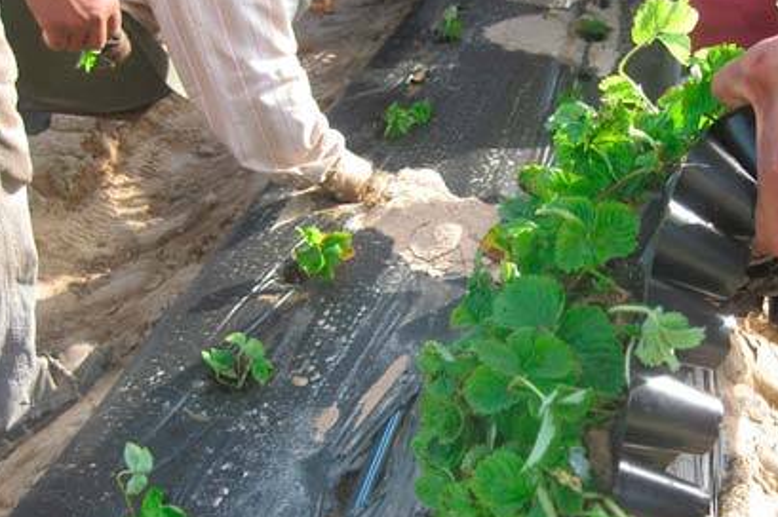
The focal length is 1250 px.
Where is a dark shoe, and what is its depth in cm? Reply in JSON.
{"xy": [59, 388], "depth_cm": 138.4}
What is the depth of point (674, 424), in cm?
67.2
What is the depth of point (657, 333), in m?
0.649
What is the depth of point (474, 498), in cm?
67.9
